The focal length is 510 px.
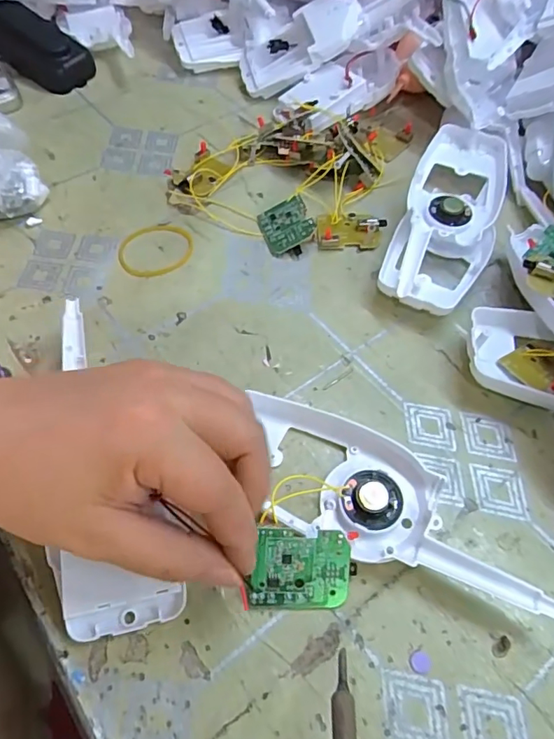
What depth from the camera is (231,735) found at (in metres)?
0.19

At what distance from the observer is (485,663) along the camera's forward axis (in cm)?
21.0

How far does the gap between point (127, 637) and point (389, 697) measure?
10.9 centimetres

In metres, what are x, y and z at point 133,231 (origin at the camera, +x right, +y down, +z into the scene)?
(-0.099, -0.095, 0.349)

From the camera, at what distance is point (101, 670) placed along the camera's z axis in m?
0.20

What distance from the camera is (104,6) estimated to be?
19.43 inches

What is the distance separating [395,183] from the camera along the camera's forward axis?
1.258 feet

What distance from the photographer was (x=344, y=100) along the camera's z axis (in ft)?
1.32

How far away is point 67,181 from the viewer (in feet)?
1.26

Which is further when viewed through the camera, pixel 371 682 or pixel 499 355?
pixel 499 355

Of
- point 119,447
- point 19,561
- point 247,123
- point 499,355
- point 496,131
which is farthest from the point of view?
point 247,123

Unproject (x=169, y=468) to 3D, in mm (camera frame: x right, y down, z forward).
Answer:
(-35, 33, 167)

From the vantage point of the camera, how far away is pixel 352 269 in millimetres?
336

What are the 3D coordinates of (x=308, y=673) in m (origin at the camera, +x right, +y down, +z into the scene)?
(0.013, 0.123, 0.205)

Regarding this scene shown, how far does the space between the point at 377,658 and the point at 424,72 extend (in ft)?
1.29

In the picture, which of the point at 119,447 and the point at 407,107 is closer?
the point at 119,447

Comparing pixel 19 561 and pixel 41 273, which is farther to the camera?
pixel 41 273

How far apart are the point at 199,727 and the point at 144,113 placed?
0.44m

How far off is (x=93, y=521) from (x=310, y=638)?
4.22 inches

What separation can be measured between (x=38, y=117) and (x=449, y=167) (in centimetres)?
34.0

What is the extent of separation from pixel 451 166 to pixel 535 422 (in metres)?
0.20

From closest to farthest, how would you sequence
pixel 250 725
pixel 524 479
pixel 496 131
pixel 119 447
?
pixel 119 447
pixel 250 725
pixel 524 479
pixel 496 131

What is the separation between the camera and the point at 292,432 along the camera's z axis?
26.7 cm
